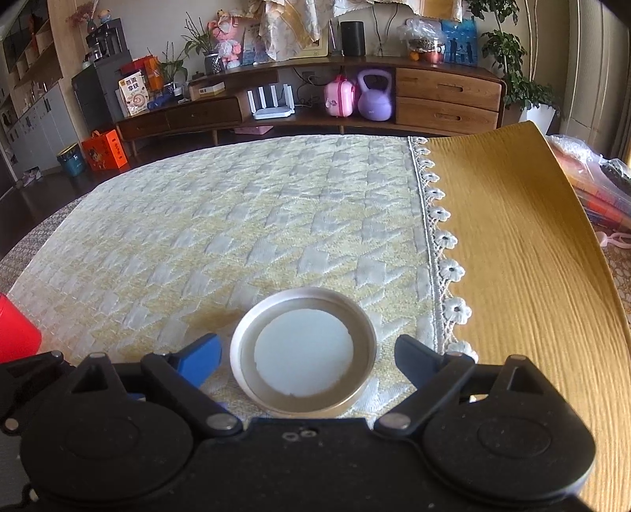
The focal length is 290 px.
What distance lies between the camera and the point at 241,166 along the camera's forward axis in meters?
0.35

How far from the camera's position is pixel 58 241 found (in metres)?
0.31

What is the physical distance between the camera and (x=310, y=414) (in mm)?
112

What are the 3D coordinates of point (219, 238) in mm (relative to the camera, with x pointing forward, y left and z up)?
(252, 80, 27)

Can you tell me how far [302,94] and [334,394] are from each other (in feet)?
5.88

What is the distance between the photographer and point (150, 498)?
32 millimetres

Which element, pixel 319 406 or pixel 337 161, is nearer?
pixel 319 406

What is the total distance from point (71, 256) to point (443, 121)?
55.89 inches

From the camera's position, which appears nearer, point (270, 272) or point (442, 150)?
point (270, 272)

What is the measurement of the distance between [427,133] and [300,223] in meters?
1.26

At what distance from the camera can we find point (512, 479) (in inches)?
1.28

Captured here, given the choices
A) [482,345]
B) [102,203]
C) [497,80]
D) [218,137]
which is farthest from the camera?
[218,137]

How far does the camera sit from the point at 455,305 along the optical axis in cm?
17.6

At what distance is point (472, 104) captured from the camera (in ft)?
3.35

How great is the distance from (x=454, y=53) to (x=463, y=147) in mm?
1335

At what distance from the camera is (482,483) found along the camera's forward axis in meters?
0.03

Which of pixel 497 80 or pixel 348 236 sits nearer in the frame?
pixel 348 236

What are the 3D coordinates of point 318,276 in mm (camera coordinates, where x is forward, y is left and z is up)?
(209, -6, -5)

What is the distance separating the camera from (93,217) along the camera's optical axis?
1.078ft

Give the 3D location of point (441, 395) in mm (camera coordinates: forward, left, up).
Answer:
(65, -34, -32)

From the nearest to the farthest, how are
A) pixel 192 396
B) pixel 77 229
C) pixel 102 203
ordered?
pixel 192 396, pixel 77 229, pixel 102 203

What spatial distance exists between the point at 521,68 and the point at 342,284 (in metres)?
1.55

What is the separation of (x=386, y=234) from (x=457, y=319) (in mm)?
93
